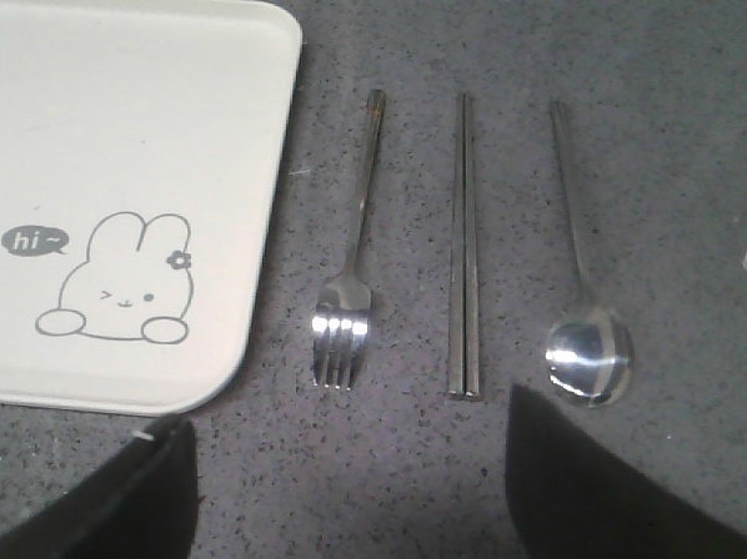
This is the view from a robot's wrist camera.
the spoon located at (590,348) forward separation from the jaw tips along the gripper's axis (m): 0.15
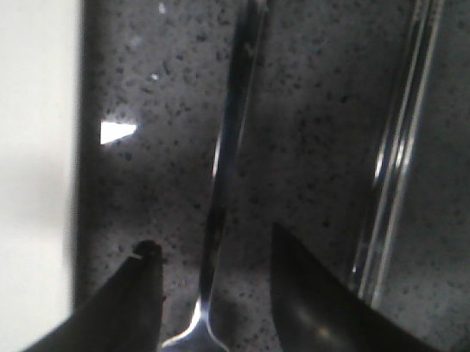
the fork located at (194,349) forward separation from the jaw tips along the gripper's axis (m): 0.02
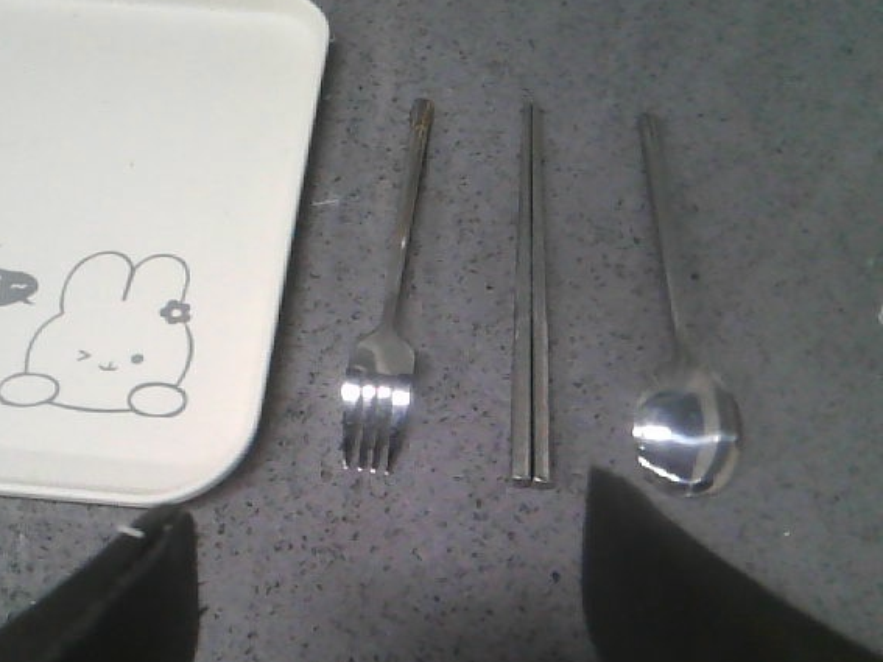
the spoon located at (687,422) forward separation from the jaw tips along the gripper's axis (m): 0.15
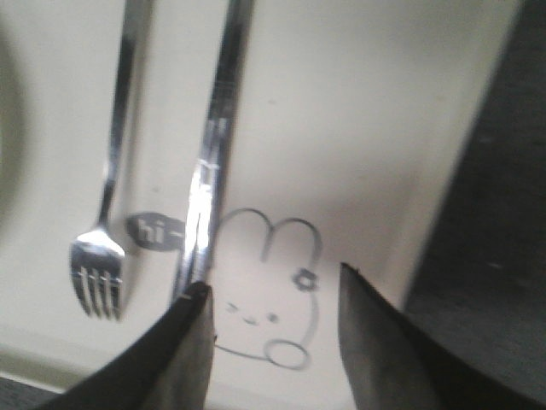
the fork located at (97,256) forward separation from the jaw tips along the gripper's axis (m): 0.06
